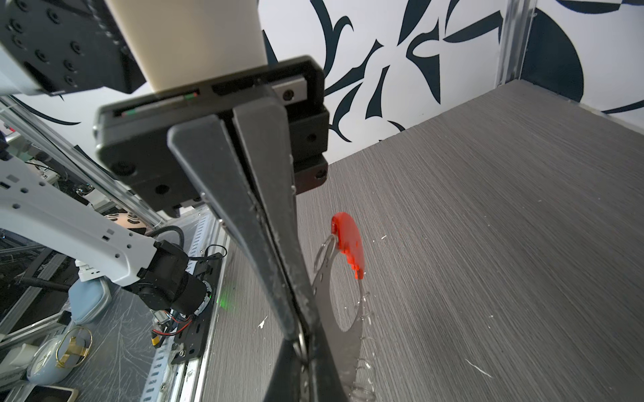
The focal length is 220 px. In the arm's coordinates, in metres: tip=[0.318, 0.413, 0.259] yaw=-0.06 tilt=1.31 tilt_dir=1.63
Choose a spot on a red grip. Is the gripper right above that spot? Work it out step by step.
Red grip: pixel (340, 225)
Going straight down, the gripper lands at: (304, 332)
Offset right in the picture ≈ 0.021 m
Offset up in the picture ≈ 0.055 m
Picture right, in the arm's axes = (cos(yaw), sin(yaw)) = (cos(-0.06), sin(-0.06)) = (0.998, -0.060)
Picture up, in the arm's axes = (-sin(yaw), cos(yaw)) = (0.060, 0.998)
Move = offset right · picture right + offset up · picture up = 0.021 · (0.998, -0.060) + 0.055 · (0.060, 0.998) = (0.024, 0.054) m
Goal = tip + move = (0.318, 0.413) + (0.024, 0.054) = (0.342, 0.467) m
Distance to move = √(0.024² + 0.054²) = 0.059 m
Lined up (within 0.02 m)? 0.059 ≥ 0.02, so no
